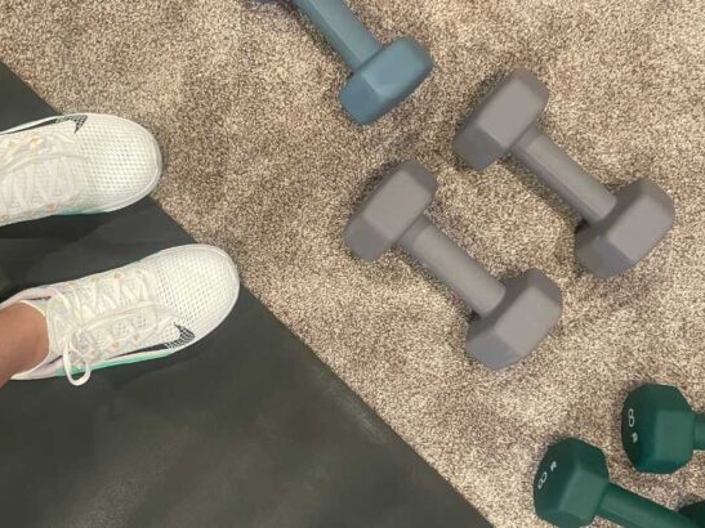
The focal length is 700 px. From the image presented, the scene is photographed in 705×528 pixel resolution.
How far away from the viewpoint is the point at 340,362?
102 cm

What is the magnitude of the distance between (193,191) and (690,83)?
2.36ft

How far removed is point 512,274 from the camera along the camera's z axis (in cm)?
102

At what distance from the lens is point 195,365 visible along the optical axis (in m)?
1.01

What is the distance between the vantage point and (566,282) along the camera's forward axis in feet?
3.36

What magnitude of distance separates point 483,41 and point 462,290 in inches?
14.0

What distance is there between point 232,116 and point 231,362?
0.36 m

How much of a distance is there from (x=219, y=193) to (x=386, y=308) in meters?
0.30

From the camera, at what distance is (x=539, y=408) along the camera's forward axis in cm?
103

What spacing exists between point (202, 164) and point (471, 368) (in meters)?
0.49

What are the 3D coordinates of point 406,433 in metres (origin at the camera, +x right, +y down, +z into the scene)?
(0.08, 0.25, 1.03)

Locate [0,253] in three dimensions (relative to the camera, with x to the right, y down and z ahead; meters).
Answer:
(-0.51, -0.02, 0.99)

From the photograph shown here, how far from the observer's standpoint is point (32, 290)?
2.88ft

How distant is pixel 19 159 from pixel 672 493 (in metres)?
1.02

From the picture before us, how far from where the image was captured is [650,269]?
1025 mm

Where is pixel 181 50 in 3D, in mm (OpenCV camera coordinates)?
(-249, -309, 1001)

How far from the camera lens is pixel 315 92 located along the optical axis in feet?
3.30

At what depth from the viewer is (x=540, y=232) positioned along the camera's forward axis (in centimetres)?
102
